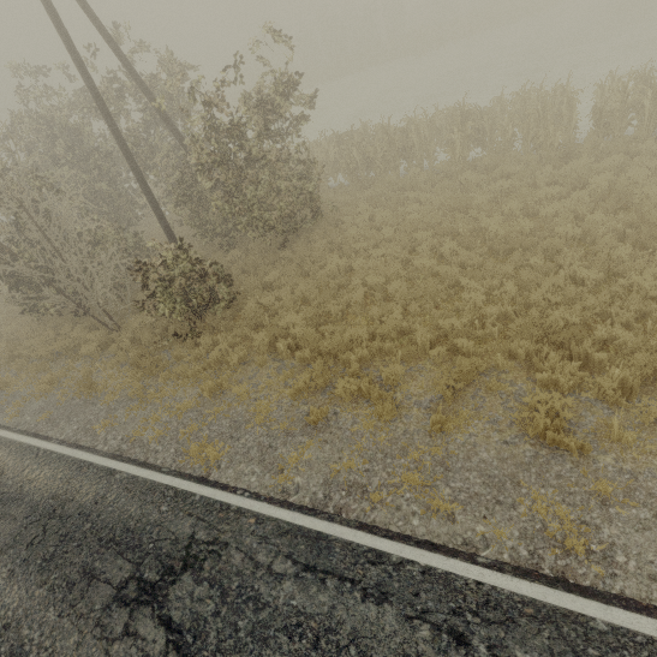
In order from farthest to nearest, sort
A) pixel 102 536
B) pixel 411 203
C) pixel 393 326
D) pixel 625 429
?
pixel 411 203 > pixel 393 326 > pixel 102 536 > pixel 625 429

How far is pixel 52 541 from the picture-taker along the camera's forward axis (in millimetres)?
6770

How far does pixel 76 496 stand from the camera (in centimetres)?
748

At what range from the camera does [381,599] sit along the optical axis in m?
4.75

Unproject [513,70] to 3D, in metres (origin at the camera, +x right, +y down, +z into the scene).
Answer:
(10.77, -15.06, 23.58)

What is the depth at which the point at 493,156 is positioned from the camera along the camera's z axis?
13389mm

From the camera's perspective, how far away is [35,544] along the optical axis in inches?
268

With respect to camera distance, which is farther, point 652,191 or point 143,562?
point 652,191

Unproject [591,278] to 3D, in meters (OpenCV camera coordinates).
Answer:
(5.35, -1.01, 8.10)

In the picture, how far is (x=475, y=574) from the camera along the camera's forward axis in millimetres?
4727

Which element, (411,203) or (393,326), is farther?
(411,203)

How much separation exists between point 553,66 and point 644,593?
2580cm

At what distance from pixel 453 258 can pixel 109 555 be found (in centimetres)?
966

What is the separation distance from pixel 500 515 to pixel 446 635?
1.70 metres

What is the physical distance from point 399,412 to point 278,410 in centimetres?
254

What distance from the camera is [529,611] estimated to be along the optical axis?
4.31m

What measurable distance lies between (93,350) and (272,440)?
768 centimetres

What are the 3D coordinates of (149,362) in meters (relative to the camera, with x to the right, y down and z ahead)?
(-4.82, 0.92, 10.11)

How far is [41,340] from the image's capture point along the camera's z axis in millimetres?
13558

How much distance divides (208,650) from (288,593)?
1.21 meters

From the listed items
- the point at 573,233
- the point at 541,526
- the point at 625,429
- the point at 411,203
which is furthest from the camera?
the point at 411,203

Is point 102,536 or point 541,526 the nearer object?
point 541,526
